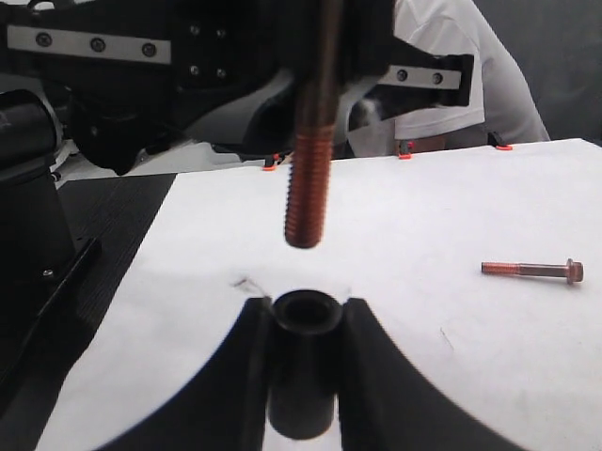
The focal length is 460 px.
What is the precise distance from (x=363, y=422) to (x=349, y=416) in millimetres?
15

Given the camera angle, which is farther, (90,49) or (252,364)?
(90,49)

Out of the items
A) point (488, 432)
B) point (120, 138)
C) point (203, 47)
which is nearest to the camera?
point (488, 432)

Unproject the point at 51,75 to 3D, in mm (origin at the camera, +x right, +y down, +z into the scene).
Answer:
(-81, -41, 146)

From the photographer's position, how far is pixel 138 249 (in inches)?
17.24

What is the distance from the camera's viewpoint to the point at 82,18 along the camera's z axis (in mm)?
142

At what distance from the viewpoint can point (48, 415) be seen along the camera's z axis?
26.5 cm

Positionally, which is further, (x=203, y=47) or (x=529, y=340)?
(x=529, y=340)

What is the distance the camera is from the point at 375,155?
716mm

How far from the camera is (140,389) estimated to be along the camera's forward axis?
11.09 inches

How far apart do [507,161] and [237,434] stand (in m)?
0.649

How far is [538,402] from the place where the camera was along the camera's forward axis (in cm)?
26.5

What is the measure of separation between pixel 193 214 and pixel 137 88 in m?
0.366

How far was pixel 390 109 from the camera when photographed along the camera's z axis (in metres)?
0.188

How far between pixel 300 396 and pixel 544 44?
129.0 cm

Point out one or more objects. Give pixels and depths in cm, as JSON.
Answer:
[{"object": "black sleeve", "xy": [303, 362], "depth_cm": 9.9}, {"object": "loose bolt", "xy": [531, 270], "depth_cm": 37.7}]

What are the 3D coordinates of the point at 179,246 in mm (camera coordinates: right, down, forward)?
(-123, 41, 442)

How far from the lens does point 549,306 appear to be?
0.344 m
